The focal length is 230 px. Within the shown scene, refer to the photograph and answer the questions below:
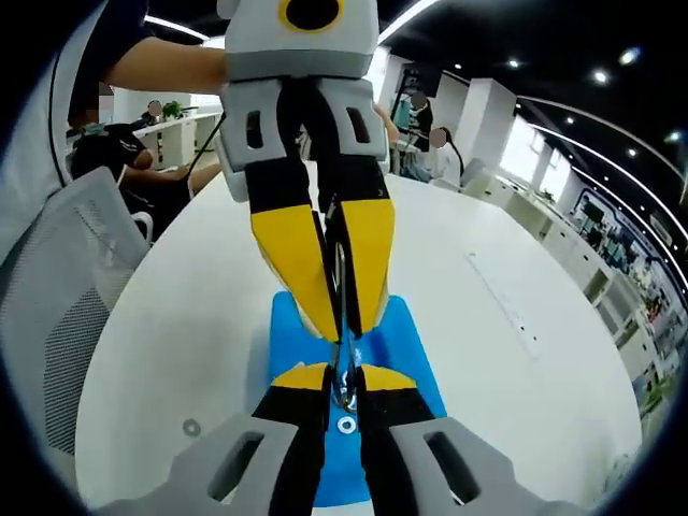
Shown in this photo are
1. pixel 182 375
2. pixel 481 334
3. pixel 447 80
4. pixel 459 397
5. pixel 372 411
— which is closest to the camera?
pixel 372 411

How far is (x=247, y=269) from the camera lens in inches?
10.83

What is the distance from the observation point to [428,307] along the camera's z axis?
0.951 feet

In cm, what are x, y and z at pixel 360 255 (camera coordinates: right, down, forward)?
(0.5, -0.3, 7.9)

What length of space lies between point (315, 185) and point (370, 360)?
460 mm

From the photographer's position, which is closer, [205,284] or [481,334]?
[205,284]

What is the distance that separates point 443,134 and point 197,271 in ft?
7.750

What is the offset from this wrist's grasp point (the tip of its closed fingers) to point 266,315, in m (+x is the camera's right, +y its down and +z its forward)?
(-0.090, -0.005, 0.103)

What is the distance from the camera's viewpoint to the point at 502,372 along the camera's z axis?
0.218 m

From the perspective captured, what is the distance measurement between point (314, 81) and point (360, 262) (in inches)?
4.02

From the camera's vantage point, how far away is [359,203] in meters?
0.081

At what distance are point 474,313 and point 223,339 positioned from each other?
332mm

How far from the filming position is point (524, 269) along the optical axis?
18.24 inches

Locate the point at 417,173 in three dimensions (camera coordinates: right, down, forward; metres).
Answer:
(0.731, -0.918, 2.132)

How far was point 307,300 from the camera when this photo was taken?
0.239 ft

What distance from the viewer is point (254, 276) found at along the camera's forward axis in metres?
0.268

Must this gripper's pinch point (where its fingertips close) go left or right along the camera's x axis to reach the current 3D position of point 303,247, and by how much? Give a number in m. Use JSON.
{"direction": "left", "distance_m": 0.018}

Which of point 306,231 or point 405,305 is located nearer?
point 306,231

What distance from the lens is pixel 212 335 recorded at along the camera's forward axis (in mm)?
191

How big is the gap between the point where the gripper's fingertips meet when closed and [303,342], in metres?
0.096

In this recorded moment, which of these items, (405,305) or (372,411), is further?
(405,305)

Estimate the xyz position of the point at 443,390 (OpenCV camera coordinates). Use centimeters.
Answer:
(10.1, 13.4, 19.5)

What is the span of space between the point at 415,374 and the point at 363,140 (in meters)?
0.176

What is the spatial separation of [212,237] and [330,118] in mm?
299

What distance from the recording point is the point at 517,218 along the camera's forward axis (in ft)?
7.658

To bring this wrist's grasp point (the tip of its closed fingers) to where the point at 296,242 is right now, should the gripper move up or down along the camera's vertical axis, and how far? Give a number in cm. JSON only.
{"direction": "up", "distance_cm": 6.8}

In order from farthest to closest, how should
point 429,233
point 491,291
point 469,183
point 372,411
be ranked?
point 469,183 > point 429,233 > point 491,291 > point 372,411
